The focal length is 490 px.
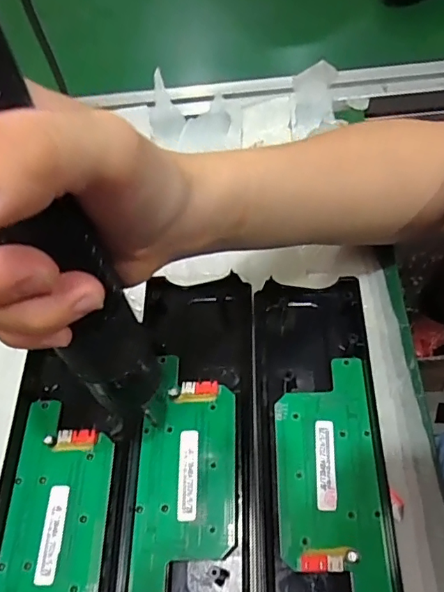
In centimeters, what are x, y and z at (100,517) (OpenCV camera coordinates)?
(-6.6, 12.2, 26.4)

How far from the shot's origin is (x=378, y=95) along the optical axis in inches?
17.55

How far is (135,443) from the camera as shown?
283 millimetres

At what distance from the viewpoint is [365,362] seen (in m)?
0.290

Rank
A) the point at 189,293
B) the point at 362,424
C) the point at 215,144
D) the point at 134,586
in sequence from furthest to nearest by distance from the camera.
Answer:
the point at 215,144 > the point at 189,293 > the point at 362,424 > the point at 134,586

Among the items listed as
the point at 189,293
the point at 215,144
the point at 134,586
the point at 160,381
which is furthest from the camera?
the point at 215,144

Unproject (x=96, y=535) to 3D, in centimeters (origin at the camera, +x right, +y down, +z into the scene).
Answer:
(-6.6, 12.9, 25.9)

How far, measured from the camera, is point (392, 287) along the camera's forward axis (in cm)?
33.5

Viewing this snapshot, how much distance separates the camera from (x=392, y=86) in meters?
0.442

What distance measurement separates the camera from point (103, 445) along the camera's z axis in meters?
0.283

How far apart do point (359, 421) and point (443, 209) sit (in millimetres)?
145

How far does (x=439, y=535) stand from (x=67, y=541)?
20.1cm

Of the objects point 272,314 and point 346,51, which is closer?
point 272,314

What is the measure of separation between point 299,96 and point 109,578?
0.391 metres

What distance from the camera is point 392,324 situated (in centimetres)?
31.9

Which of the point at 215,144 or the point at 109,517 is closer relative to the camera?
the point at 109,517

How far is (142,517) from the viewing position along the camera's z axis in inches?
10.24

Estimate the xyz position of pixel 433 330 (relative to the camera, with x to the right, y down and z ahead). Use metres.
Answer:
(0.431, 0.074, 0.959)

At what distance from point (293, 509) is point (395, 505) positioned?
5.8cm

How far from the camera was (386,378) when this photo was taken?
0.295 meters

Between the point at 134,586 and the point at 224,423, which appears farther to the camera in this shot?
the point at 224,423

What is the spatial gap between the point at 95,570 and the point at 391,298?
0.802 ft

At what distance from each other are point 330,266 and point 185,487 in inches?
6.97
